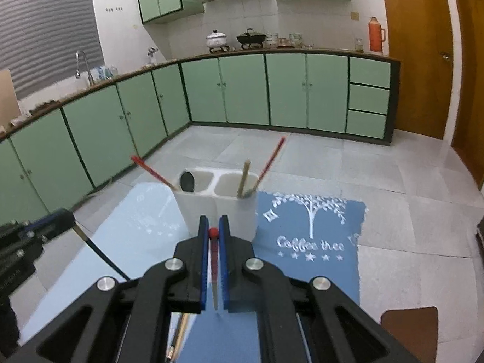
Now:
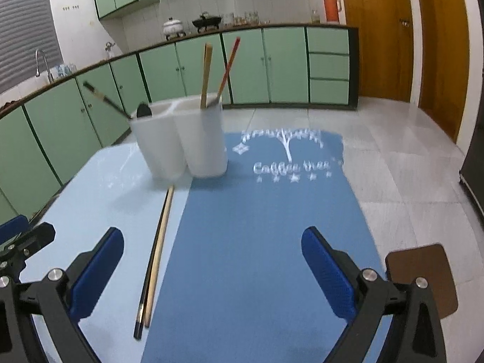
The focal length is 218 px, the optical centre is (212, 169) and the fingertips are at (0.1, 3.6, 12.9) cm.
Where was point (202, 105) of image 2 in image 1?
[240, 196]
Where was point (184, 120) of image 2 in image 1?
[222, 202]
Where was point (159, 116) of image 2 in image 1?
[200, 194]
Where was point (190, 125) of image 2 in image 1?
[228, 207]
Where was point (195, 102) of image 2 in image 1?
[235, 178]
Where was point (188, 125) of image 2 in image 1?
[226, 206]
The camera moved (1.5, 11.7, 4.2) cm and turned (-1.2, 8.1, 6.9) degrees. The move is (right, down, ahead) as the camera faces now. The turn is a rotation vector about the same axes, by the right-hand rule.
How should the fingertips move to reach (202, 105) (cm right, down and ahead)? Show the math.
Same point in image 1: (240, 196)
Lens distortion: small
Without the rotation = (240, 196) rotated by (1.2, -8.1, -6.9) degrees = (212, 189)
Shift in y = 189 - 105 = 84 px
Pixels from centre = 189 - 169 = 20 px
Depth = (focal length × move down - pixels from centre × move ahead) / shift = (218 × 11.7 - 20 × 4.2) / 84 = (2550.6 - 84) / 84 = 2466.6 / 84 = 29.4 cm
Right of the camera ≈ -1.5 cm
Down from the camera ≈ -8.9 cm
From the fingertips = (right, down, depth) - fingertips = (-1.5, -8.9, 29.4) - (0.1, 3.6, 12.9) = (-1.6, -12.5, 16.5) cm
Is that point where the fingertips would close? no
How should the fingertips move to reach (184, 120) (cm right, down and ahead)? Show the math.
Same point in image 1: (222, 202)
Lens distortion: small
Without the rotation = (222, 202) rotated by (1.2, -8.1, -6.9) degrees = (195, 198)
Shift in y = 198 - 120 = 78 px
Pixels from centre = 198 - 169 = 29 px
Depth = (focal length × move down - pixels from centre × move ahead) / shift = (218 × 11.7 - 29 × 4.2) / 78 = (2550.6 - 121.8) / 78 = 2428.8 / 78 = 31.1 cm
Right of the camera ≈ -4.2 cm
Down from the camera ≈ -7.2 cm
From the fingertips = (right, down, depth) - fingertips = (-4.2, -7.2, 31.1) - (0.1, 3.6, 12.9) = (-4.3, -10.8, 18.2) cm
Is that point where the fingertips would close? no
